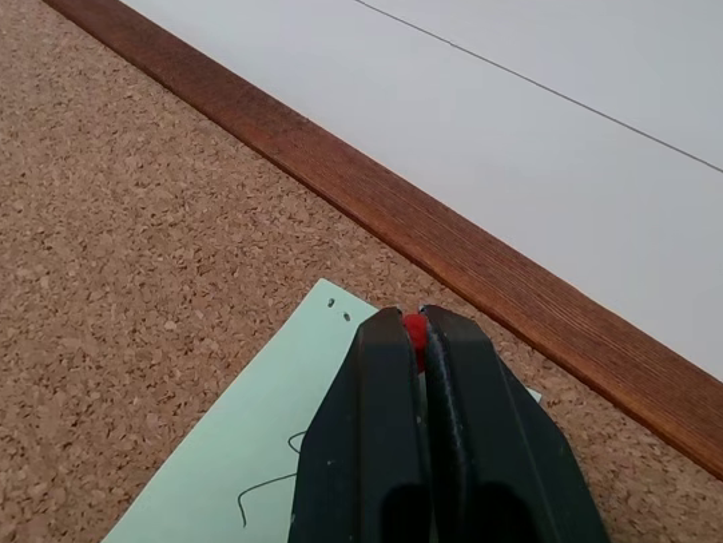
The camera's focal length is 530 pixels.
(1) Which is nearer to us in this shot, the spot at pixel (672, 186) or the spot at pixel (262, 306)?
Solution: spot at pixel (262, 306)
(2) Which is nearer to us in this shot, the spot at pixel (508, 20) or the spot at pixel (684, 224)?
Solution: spot at pixel (684, 224)
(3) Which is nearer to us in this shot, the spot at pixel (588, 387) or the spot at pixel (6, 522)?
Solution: spot at pixel (6, 522)
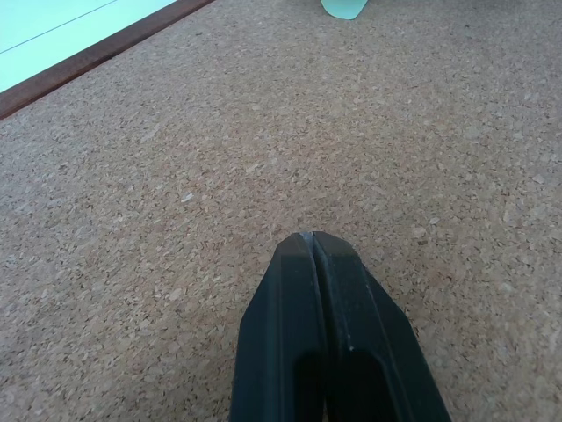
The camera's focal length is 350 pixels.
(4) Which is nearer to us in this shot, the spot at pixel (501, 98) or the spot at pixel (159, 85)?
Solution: spot at pixel (501, 98)
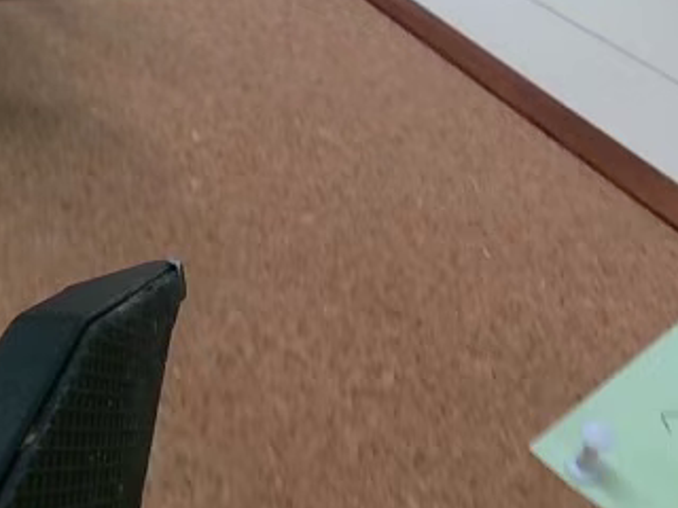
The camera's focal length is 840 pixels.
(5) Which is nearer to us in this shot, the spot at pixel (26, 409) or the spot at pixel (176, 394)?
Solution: spot at pixel (26, 409)
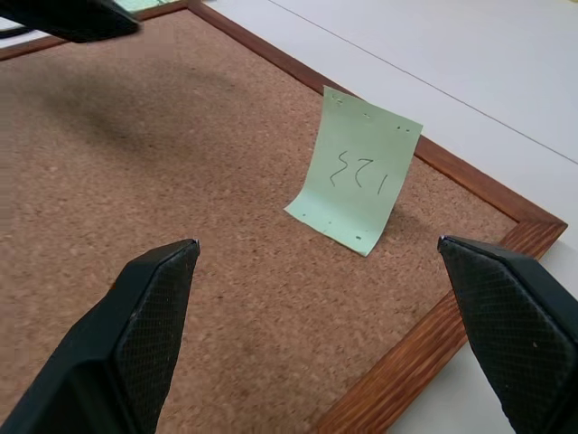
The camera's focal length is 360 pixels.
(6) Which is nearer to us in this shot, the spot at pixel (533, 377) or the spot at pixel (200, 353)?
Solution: spot at pixel (533, 377)
